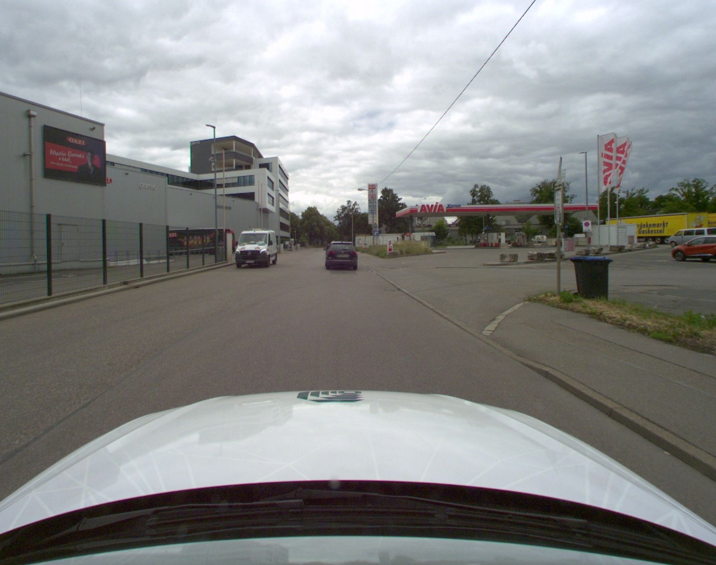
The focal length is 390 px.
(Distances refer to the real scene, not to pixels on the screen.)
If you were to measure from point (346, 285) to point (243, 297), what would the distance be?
4.39 metres

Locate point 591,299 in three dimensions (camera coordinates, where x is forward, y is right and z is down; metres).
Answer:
(9.24, 5.06, 0.33)

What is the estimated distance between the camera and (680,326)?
6.54 metres

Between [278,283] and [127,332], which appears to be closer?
[127,332]

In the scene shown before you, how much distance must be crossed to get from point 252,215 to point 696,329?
71.7 meters

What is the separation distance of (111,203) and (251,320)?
38.3 metres

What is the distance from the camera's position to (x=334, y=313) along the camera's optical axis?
28.8 feet

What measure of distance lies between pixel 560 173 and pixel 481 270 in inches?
373

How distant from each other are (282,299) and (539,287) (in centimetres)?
776

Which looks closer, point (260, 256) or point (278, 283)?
point (278, 283)

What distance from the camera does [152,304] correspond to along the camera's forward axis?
31.4 feet

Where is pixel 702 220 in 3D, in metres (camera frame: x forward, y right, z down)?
(51.85, 41.92, -7.74)

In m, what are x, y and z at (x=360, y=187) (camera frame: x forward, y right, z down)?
(46.13, 0.13, -11.14)

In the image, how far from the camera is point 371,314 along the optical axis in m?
8.81

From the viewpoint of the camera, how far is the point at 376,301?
1070cm

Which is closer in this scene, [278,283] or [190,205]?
[278,283]

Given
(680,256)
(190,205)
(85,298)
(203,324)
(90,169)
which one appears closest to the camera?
(203,324)

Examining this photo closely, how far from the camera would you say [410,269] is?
21.7 metres

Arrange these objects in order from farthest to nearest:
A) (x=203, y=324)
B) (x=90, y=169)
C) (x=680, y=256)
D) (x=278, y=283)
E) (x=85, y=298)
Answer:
1. (x=680, y=256)
2. (x=90, y=169)
3. (x=278, y=283)
4. (x=85, y=298)
5. (x=203, y=324)

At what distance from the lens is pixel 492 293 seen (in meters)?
11.6

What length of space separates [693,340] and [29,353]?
926 cm

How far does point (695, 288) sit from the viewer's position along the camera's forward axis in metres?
12.6

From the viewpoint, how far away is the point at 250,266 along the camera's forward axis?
24249 mm
